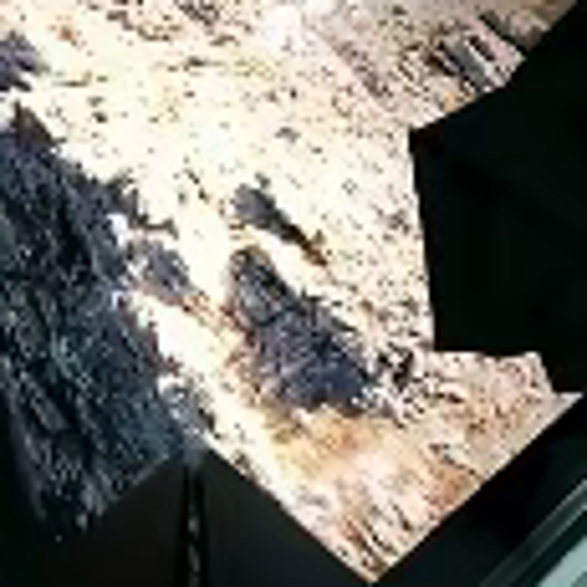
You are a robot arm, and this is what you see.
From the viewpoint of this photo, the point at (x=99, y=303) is 645 millimetres away.
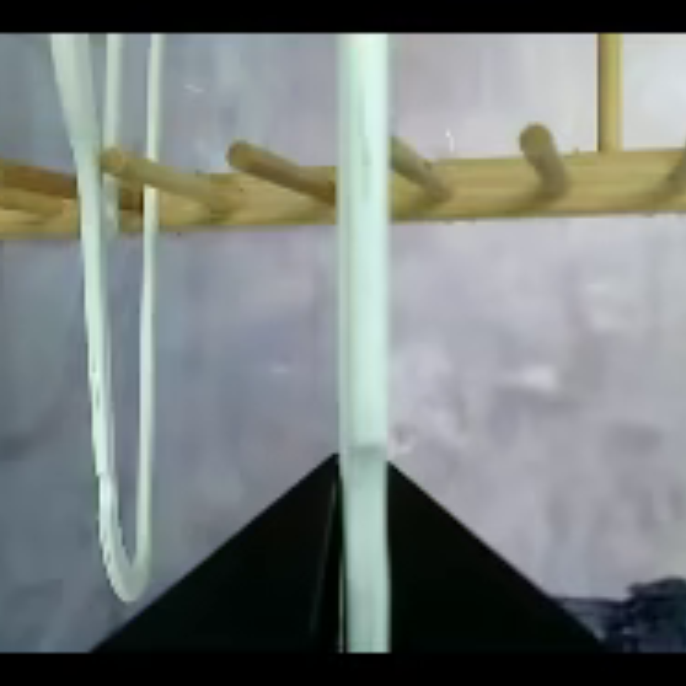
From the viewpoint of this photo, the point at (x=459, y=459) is 325 millimetres away.
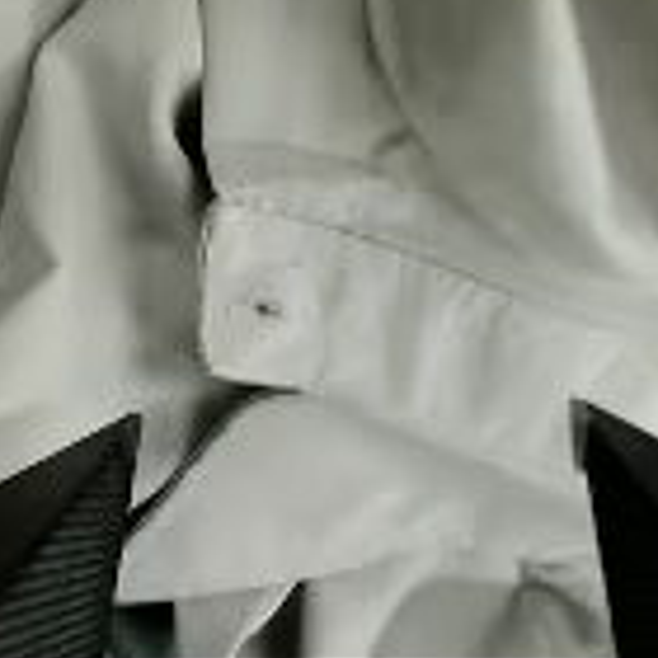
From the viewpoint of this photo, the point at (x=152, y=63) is 192 millimetres away.
